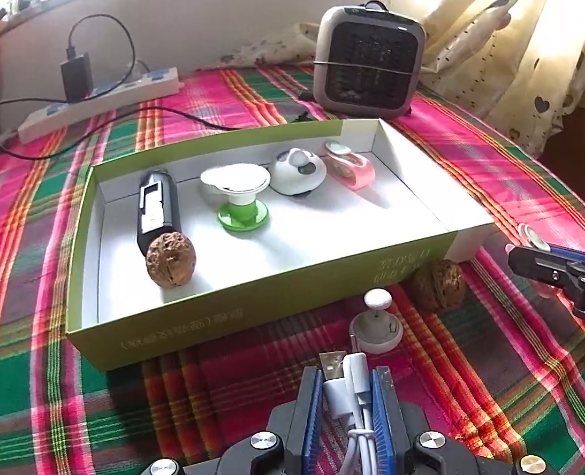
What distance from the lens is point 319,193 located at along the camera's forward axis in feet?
0.793

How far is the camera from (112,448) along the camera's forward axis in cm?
11.0

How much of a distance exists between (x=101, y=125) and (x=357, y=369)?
40.5 centimetres

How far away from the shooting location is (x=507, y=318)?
16.9 centimetres

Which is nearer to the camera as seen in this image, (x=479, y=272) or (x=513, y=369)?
(x=513, y=369)

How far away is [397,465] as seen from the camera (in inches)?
2.35

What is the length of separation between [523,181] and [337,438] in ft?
1.135

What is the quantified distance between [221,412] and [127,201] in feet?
0.572

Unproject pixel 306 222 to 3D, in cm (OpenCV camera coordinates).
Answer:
(0.9, -1.0, 21.7)

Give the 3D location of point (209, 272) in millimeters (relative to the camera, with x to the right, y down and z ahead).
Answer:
(-48, 18, 183)

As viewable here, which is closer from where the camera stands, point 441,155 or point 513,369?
point 513,369

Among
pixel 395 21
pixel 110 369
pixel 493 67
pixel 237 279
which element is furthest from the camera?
pixel 493 67

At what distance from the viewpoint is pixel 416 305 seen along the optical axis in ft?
0.569

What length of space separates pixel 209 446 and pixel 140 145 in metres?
0.281

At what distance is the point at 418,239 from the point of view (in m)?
0.159

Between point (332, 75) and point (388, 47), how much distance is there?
0.069 meters

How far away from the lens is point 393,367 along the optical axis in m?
0.145

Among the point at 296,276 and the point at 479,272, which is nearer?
the point at 296,276

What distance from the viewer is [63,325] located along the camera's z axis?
154 millimetres

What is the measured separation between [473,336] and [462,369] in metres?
0.025

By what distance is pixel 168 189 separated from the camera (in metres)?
0.207

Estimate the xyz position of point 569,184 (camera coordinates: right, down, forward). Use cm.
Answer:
(84.6, -21.2, 76.0)

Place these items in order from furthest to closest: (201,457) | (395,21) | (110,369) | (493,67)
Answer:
1. (493,67)
2. (395,21)
3. (110,369)
4. (201,457)
